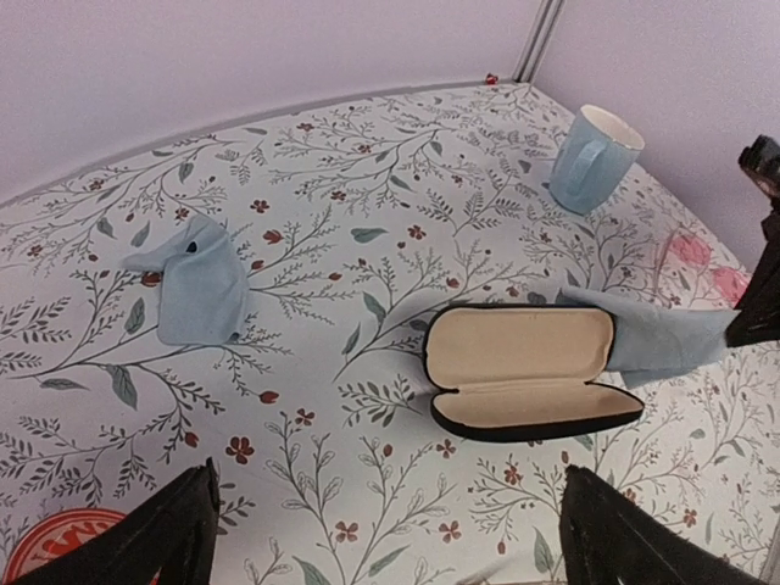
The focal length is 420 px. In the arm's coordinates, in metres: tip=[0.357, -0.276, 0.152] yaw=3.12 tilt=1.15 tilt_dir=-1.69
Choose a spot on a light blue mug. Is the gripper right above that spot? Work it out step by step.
Light blue mug: pixel (602, 146)
Going straight down, the gripper lands at: (332, 540)
Offset right in the picture ~ 0.228 m
Offset up in the picture ~ 0.321 m
Picture right, in the arm's axes = (cos(yaw), sin(yaw)) = (cos(3.12), sin(3.12)) = (-1.000, 0.022)
Picture up, in the arm's axes = (-sin(yaw), cos(yaw)) = (-0.022, -1.000)
Move = offset right * picture right + offset up * picture up = 0.228 * (-1.000, 0.022) + 0.321 * (-0.022, -1.000) = (-0.235, -0.316) m
New position = tip + move = (0.357, -0.276) + (-0.235, -0.316) = (0.122, -0.592) m
Distance to move = sqrt((-0.235)**2 + (-0.316)**2) = 0.394 m
Lined up (within 0.02 m)? 0.394 >= 0.02, so no
